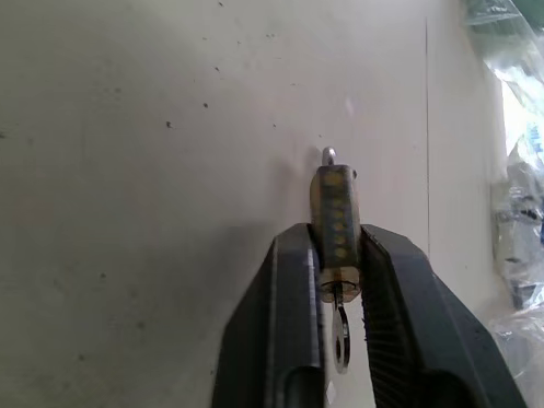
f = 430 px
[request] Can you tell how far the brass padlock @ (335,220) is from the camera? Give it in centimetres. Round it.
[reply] Approximately 10 cm
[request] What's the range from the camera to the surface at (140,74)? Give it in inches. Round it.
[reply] Approximately 3 in
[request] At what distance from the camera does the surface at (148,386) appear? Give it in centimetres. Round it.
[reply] Approximately 8 cm
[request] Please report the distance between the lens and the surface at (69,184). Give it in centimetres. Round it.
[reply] Approximately 7 cm
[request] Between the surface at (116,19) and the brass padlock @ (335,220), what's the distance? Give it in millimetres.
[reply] Approximately 62 mm
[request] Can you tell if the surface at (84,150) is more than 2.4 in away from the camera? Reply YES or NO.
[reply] YES
